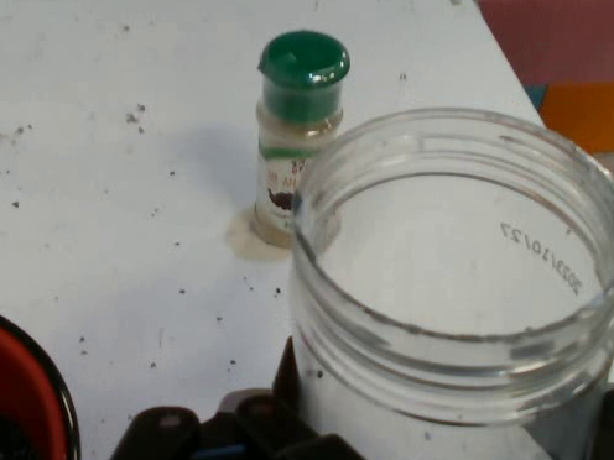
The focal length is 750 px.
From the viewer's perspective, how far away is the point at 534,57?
1065 mm

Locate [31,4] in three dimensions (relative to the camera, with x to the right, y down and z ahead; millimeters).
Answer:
(-187, -153, 507)

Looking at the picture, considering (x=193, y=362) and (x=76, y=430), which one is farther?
(x=193, y=362)

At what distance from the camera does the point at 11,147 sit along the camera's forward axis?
0.412m

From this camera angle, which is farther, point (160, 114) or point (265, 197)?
point (160, 114)

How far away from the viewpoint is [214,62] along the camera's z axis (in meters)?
0.471

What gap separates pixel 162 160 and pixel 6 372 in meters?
0.172

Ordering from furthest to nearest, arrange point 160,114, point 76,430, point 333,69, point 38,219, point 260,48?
point 260,48 → point 160,114 → point 38,219 → point 333,69 → point 76,430

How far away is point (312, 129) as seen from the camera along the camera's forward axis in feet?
1.049

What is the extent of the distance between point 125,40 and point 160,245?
0.588ft

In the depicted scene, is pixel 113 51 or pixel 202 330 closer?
pixel 202 330

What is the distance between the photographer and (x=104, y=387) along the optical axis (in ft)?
1.036

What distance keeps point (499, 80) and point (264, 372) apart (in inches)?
9.86

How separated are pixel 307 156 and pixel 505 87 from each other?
0.613 ft

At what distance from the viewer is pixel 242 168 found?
0.408m

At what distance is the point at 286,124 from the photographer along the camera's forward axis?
1.042 feet

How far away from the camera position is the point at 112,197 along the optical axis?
1.280 feet

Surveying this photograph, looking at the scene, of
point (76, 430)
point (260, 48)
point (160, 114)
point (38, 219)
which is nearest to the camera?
point (76, 430)

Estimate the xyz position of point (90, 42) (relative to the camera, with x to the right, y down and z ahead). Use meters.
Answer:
(-0.139, -0.121, 0.480)

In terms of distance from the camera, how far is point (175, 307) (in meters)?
0.345

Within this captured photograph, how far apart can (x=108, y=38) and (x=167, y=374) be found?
256mm

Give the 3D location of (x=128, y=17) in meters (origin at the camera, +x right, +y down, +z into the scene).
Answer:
(-0.119, -0.142, 0.499)

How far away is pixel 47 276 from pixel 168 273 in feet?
0.188
